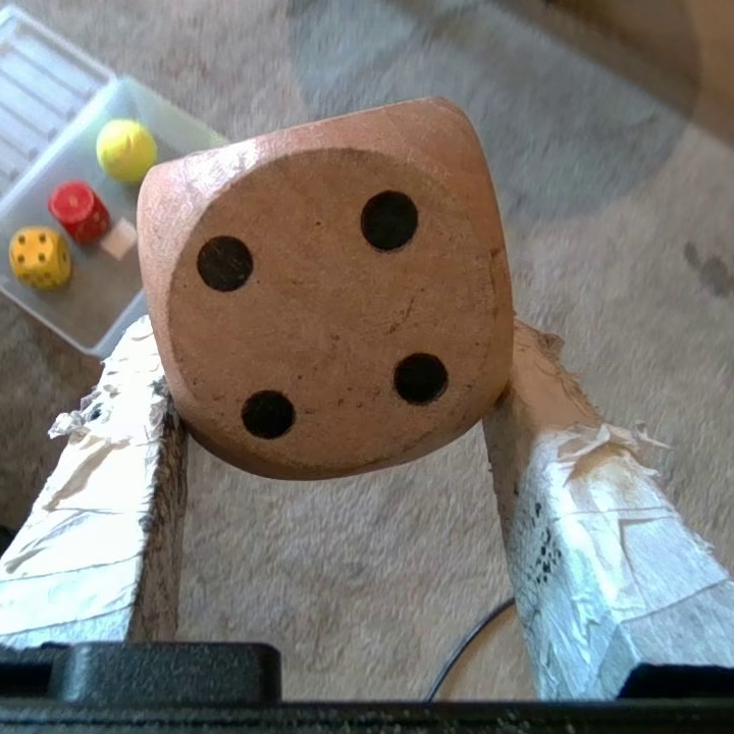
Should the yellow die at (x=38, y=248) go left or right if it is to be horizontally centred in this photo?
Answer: right
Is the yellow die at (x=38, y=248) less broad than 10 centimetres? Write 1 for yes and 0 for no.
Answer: 1
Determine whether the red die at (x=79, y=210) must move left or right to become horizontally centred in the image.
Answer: right
